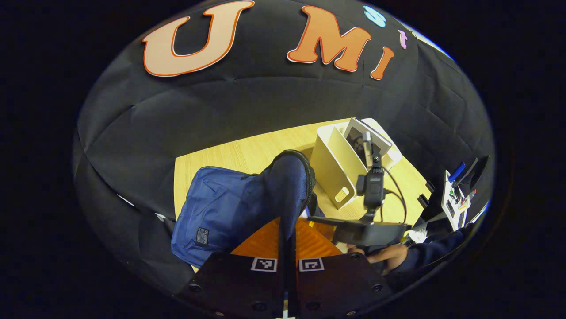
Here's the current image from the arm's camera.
**Question:** Depth of the spot at pixel (192, 232) from the viewer?
**Answer:** 0.25 m

**Question:** Can you tell how far the spot at pixel (171, 150) is from the camera?
**Answer:** 0.46 m

**Question:** Next, the distance between the spot at pixel (192, 232) and the spot at pixel (328, 129).
**Answer:** 0.52 m

**Question:** Please report the distance between the lens and the spot at pixel (257, 123).
**Answer:** 0.57 m

**Question:** How far is the spot at pixel (328, 129) from where the picture was taken?
**Answer:** 0.44 m

**Question:** Determine whether the spot at pixel (263, 158) is positioned farther from the camera than the spot at pixel (319, 119). Reply YES or NO.
**Answer:** NO

**Question:** Compute the norm of the vector from the spot at pixel (371, 75) to the spot at pixel (257, 123).
**Answer:** 0.66 m

